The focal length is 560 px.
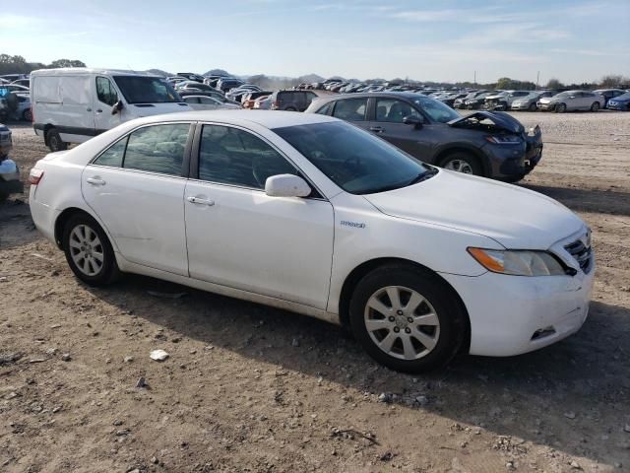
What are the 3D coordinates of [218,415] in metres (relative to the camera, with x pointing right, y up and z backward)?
(-0.56, -1.03, -3.24)

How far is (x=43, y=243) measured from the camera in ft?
21.3

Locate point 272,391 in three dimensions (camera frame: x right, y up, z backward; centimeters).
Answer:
(-26, -96, -348)

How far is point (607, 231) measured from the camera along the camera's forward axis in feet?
22.3

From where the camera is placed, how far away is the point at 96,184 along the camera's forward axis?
4727 millimetres

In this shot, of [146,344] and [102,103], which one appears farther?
[102,103]

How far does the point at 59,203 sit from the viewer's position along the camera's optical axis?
498cm

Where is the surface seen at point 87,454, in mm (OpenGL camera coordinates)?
(-1177, -1126, -2910)

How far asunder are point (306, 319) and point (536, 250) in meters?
1.88

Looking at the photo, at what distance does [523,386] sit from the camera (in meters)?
3.47

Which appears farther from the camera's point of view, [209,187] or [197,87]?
[197,87]

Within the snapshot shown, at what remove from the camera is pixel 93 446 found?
297 centimetres

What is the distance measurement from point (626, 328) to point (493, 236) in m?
1.70

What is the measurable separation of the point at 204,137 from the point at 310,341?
174 centimetres

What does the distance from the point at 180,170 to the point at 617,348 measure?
341 centimetres

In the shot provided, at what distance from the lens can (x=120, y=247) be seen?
471cm

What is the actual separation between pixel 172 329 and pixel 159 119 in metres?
1.71

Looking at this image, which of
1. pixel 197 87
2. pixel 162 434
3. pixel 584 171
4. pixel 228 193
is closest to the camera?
pixel 162 434

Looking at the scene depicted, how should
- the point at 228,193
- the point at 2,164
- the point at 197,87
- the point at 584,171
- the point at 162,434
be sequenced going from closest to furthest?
the point at 162,434 < the point at 228,193 < the point at 2,164 < the point at 584,171 < the point at 197,87

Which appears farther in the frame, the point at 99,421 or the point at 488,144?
the point at 488,144

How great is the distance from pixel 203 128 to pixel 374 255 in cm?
178

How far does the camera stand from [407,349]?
3533mm

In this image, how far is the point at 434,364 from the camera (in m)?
3.46
